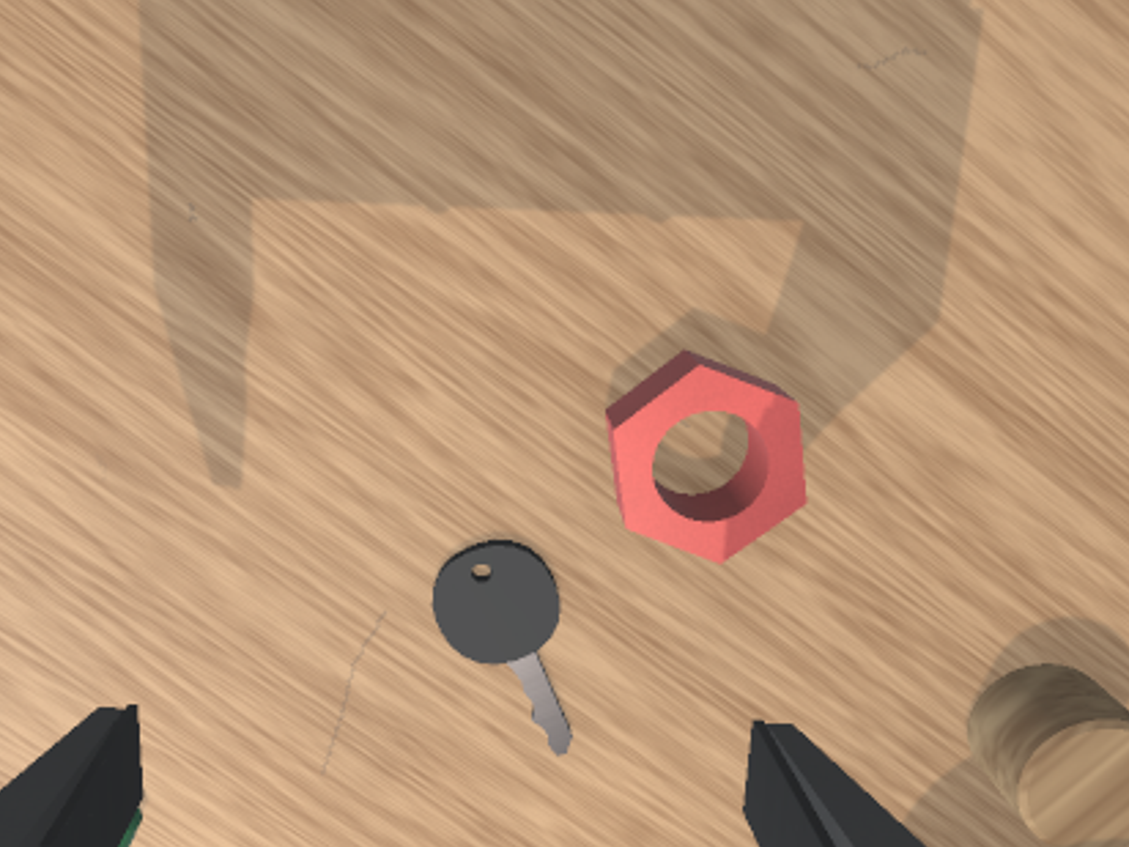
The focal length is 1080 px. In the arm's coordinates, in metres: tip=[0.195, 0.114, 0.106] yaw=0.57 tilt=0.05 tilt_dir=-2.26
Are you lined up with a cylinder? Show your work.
Cylinder: at (1072, 760)
Spot straight below the gripper: (459, 600)
Error right in the picture ≈ 0.112 m
Error up in the picture ≈ -0.018 m
Picture right, in the arm's axes = (cos(yaw), sin(yaw)) = (cos(0.57), sin(0.57)) = (0.842, 0.540)
Picture up, in the arm's axes = (-sin(yaw), cos(yaw)) = (-0.540, 0.842)
Move = error right * picture right + error up * picture up = 0.112 * (0.842, 0.540) + (-0.018) * (-0.540, 0.842) = (0.104, 0.045) m
Goal = tip + move = (0.195, 0.114) + (0.104, 0.045) = (0.299, 0.159) m
Distance to move = sqrt(0.104^2 + 0.045^2) = 0.113 m
Lined up (within 0.02 m)? 0.113 >= 0.02, so no
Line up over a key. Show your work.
Key: at (505, 620)
Spot straight below the gripper: (459, 600)
Error right in the picture ≈ 0.009 m
Error up in the picture ≈ -0.004 m
Picture right, in the arm's axes = (cos(yaw), sin(yaw)) = (cos(0.57), sin(0.57)) = (0.842, 0.540)
Picture up, in the arm's axes = (-sin(yaw), cos(yaw)) = (-0.540, 0.842)
Move = error right * picture right + error up * picture up = 0.009 * (0.842, 0.540) + (-0.004) * (-0.540, 0.842) = (0.010, 0.001) m
Goal = tip + move = (0.195, 0.114) + (0.010, 0.001) = (0.205, 0.115) m
Distance to move = sqrt(0.010^2 + 0.001^2) = 0.010 m
Already lined up (within 0.02 m)? 0.010 < 0.02, so yes
